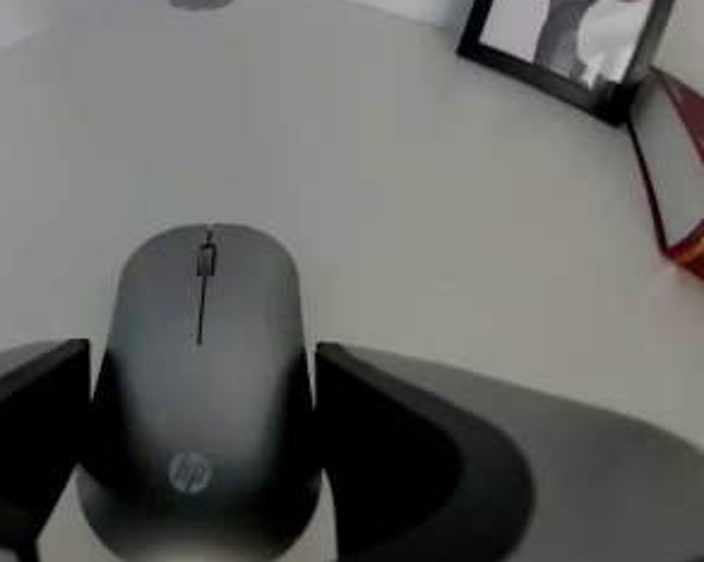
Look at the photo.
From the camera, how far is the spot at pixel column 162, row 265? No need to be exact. 0.10 meters.
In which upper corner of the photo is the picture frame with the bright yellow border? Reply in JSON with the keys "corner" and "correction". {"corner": "upper right", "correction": "The picture frame's border is black, not bright yellow."}
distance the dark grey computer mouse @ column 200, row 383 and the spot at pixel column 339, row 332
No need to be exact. 0.07 meters.
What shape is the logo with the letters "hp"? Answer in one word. Round
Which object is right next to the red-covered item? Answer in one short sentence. The picture frame is right next to the red-covered item.
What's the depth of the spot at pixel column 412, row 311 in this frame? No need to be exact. 0.17 meters.
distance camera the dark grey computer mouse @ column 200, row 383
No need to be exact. 0.09 meters.
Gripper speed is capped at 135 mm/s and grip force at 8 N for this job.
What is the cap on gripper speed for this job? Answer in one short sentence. The gripper speed is capped at 135 mm/s.
